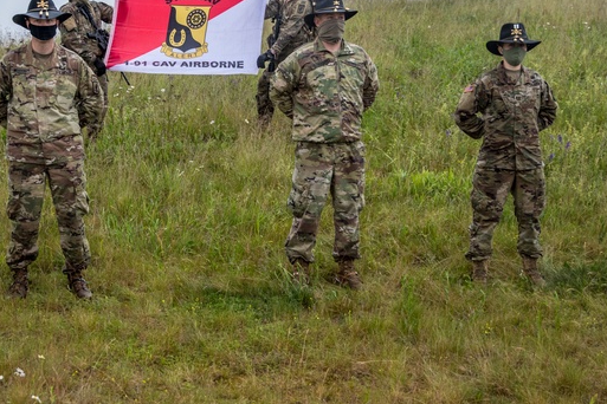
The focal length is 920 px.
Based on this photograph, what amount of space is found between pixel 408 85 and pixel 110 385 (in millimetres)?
7611

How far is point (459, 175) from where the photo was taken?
9.79m

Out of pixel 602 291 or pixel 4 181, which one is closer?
pixel 602 291

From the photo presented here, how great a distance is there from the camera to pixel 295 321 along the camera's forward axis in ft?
22.0

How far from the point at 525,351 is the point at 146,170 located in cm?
468

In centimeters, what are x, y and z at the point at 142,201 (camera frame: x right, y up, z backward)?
(-159, 1, -893)

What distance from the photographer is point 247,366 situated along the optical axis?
5.98 metres

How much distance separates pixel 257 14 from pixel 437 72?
2827 millimetres

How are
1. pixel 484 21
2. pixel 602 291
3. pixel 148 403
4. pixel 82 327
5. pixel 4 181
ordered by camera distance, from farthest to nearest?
pixel 484 21 → pixel 4 181 → pixel 602 291 → pixel 82 327 → pixel 148 403

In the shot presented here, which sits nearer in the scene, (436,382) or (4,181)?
(436,382)

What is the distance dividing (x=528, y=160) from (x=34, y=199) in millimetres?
3886

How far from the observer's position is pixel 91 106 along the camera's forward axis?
7022mm

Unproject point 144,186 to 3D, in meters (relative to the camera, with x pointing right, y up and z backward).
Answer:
(-1.64, 0.17, -9.38)

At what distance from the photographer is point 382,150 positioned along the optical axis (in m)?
10.5

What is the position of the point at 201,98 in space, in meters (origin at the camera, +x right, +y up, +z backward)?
(-1.29, 1.31, -11.50)

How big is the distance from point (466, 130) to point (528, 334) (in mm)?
1862

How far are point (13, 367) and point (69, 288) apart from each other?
1619 millimetres

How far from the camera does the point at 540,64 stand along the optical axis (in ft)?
41.5

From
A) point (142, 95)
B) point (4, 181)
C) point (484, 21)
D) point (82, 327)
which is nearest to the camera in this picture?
point (82, 327)

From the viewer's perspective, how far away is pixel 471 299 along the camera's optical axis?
732 cm

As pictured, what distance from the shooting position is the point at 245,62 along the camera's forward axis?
36.4 feet

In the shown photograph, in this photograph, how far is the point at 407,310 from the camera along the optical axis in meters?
6.90

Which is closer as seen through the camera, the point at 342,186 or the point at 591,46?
the point at 342,186
